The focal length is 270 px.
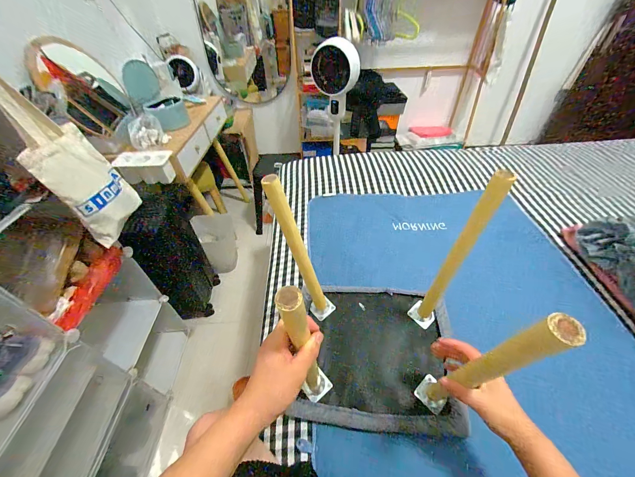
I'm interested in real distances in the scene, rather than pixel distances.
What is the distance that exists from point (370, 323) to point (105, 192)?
771mm

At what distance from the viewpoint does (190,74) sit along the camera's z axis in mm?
1604

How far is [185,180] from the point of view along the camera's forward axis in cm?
122.4

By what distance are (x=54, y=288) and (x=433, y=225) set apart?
1060 millimetres

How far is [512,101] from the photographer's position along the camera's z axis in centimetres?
216.2

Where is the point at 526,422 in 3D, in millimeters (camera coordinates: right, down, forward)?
(265, 233, 338)

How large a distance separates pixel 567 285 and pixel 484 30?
1.874 m

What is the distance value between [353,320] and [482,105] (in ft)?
8.252

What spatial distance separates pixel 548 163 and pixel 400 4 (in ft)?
4.142

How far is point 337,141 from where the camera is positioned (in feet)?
5.937

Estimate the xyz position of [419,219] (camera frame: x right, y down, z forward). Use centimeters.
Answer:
(31.2, -5.7, 81.5)

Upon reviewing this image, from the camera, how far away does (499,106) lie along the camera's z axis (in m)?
2.228

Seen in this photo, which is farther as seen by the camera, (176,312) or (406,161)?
(176,312)

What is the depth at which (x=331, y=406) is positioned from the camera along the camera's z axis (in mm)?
500

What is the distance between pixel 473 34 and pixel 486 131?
33.71 inches

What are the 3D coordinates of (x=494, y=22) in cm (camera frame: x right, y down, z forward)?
(110.2, -134.0, 165.8)

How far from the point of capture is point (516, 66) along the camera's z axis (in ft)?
6.480

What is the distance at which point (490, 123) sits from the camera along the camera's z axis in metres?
2.335

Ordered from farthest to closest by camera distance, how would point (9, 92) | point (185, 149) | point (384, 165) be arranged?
point (185, 149) → point (384, 165) → point (9, 92)

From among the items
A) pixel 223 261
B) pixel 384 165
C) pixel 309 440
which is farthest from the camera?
pixel 223 261

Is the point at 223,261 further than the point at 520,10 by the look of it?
No

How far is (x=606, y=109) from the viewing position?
176.0 cm

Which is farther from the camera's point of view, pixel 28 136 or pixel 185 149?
pixel 185 149
